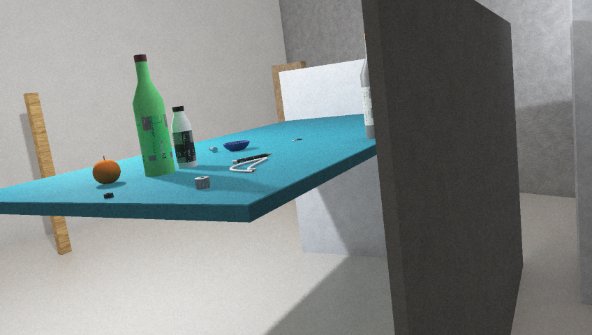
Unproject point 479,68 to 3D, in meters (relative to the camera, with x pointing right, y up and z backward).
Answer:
(0.490, 0.264, -1.259)

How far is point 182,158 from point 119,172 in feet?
0.55

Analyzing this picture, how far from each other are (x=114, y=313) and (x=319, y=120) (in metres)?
1.41

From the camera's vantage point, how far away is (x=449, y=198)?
2.912 feet

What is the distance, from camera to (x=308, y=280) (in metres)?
2.44

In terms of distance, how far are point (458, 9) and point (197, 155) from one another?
896 millimetres

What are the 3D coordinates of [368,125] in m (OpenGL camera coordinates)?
(0.211, 0.123, -1.376)

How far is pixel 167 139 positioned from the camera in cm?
119.0

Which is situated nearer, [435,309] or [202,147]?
[435,309]

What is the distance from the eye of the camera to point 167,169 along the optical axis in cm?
118.7

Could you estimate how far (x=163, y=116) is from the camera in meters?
1.18

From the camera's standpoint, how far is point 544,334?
5.539 ft

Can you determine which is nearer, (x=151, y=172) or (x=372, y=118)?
(x=151, y=172)

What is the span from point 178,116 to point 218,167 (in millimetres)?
181

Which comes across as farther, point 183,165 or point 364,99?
point 364,99

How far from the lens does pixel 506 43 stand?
1910mm

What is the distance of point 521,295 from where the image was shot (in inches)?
78.36
